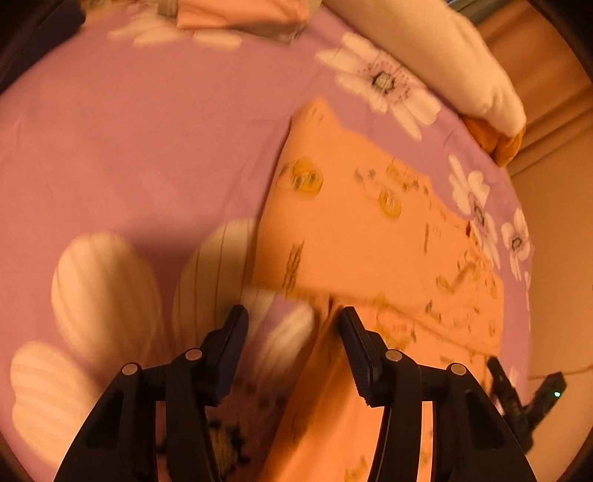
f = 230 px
**Question:** Say which is more distant from the camera: pixel 450,310 or pixel 156,118. Return JSON.
**Answer:** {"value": "pixel 450,310"}

**Question:** Pixel 387,190 from pixel 411,131, distance in mm? Return JSON.
**Answer:** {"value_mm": 201}

**Question:** Which object lies further away from the lens, pixel 233,447 or pixel 443,333? Return JSON.
**Answer:** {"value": "pixel 443,333"}

**Question:** Pixel 233,243 or pixel 387,190, which one's closer? Return JSON.
**Answer:** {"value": "pixel 233,243"}

**Question:** How long would a straight line from pixel 450,310 to pixel 233,447 be in mm? Return JSON.
**Answer:** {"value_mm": 224}

**Question:** I want to know how far pixel 411,131 is from the camera. I need it in mm. Return JSON.
**Answer:** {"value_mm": 289}

